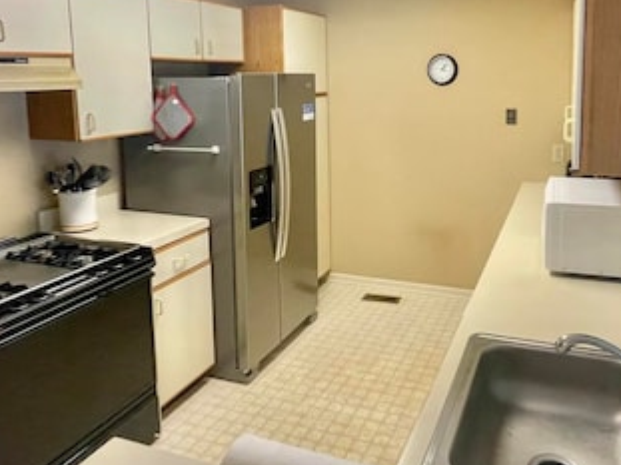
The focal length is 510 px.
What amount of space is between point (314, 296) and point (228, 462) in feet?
9.10

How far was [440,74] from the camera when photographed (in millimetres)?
3510

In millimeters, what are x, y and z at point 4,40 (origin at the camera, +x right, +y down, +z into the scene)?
(-1155, -766, 2106)

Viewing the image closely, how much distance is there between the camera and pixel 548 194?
1.94 meters

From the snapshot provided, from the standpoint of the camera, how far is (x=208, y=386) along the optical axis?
125 inches

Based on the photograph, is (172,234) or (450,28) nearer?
(172,234)

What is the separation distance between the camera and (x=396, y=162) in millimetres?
3870

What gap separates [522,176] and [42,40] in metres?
2.93

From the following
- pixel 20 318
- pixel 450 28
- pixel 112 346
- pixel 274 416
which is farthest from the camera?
pixel 450 28

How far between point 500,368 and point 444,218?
8.07 ft

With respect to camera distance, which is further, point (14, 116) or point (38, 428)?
point (14, 116)

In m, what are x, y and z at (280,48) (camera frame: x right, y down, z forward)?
(-0.18, -1.23, 3.31)

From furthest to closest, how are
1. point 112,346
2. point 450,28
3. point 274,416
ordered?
point 450,28
point 274,416
point 112,346

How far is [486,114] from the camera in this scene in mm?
3454

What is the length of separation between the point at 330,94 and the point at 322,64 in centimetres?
26

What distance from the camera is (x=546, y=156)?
3.36 meters

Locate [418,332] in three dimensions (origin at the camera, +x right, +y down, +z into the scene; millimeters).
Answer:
(758, 635, 3521)

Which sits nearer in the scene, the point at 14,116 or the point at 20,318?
the point at 20,318

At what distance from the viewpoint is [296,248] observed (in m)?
3.44

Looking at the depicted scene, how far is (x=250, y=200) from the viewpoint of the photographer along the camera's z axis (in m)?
2.92

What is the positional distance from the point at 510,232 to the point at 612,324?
97cm

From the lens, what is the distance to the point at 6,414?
80.2 inches

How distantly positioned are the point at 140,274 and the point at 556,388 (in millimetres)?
1762
